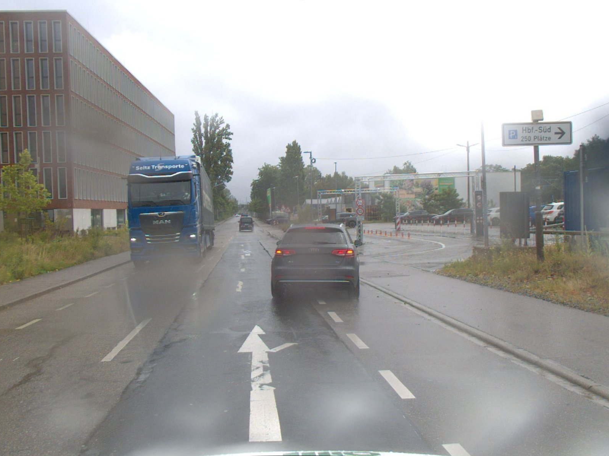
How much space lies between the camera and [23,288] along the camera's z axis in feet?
52.0

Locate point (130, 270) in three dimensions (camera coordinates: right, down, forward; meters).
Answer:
(-6.13, 1.43, 21.63)

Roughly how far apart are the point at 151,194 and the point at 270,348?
56.9ft

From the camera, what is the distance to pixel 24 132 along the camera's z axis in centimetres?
5947

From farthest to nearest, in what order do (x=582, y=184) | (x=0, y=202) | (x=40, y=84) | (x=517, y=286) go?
(x=40, y=84) > (x=0, y=202) > (x=582, y=184) > (x=517, y=286)

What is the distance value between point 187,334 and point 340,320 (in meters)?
2.38

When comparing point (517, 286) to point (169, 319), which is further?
point (517, 286)

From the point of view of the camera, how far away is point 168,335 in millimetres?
8224

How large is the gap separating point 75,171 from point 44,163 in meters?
2.99

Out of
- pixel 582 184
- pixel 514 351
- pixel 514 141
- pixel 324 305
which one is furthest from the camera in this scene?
pixel 582 184

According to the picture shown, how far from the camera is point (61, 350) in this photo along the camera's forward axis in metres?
7.59

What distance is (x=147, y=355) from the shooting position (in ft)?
23.1

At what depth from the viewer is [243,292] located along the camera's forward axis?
11.2 m

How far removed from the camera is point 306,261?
1147 centimetres

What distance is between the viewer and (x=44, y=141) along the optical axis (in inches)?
2359

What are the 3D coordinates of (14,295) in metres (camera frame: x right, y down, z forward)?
(-6.73, 1.51, 14.21)

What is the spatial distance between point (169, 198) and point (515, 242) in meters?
12.1

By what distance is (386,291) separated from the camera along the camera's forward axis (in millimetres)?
13228

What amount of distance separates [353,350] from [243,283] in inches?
183

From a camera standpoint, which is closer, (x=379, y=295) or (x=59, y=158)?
(x=379, y=295)

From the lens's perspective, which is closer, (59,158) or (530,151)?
(530,151)

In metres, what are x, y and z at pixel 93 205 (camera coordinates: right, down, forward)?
(-22.97, -2.31, 66.56)

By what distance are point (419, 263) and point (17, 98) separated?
52.5m
